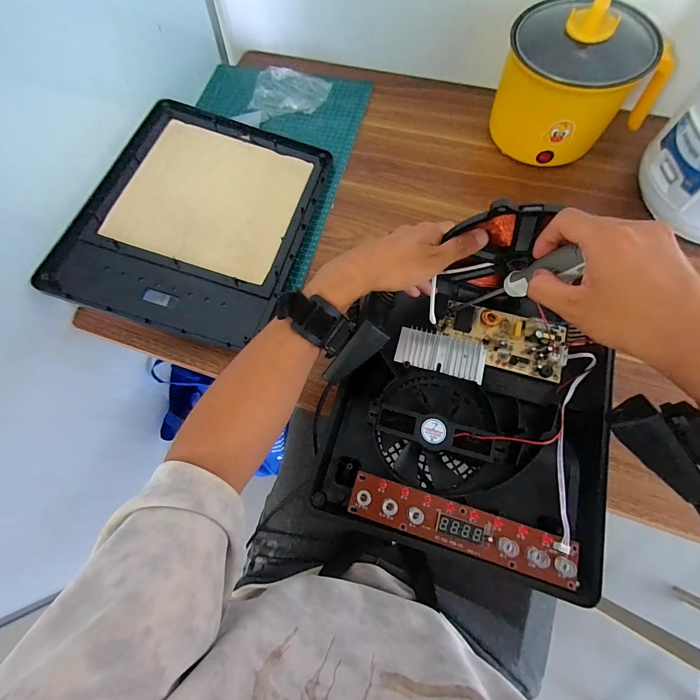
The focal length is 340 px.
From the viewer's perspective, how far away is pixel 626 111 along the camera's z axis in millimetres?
500

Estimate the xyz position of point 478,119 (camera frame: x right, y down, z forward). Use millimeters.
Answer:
(210, -378, 562)

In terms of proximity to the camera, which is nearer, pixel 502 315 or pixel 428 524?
pixel 428 524

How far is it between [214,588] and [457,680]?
0.214m

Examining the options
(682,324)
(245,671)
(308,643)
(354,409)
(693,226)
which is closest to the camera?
(682,324)

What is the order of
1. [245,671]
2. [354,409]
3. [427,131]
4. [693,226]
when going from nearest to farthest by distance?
[245,671] → [354,409] → [693,226] → [427,131]

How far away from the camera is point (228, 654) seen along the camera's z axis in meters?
0.223

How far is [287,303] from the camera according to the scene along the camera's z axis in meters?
0.278

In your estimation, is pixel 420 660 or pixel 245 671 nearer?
pixel 245 671

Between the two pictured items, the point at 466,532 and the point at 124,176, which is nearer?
the point at 466,532

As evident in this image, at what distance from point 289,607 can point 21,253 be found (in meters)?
0.459

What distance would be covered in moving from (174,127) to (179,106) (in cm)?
4.8

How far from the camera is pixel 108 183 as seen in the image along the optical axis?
47.2 centimetres

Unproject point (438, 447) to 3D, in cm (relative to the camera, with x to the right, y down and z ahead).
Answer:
(9.0, 9.9, 34.8)

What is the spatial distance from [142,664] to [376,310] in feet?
1.164

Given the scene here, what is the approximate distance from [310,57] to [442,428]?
0.712 m

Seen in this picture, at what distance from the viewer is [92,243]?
16.95 inches

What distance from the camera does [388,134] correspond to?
0.562 meters

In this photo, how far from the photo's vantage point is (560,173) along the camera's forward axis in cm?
51.3

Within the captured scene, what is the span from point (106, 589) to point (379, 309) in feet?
1.136

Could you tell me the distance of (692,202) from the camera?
1.346 ft

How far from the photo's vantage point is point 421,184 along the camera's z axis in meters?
0.518

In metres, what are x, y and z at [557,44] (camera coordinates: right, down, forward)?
(0.269, -0.397, 0.444)
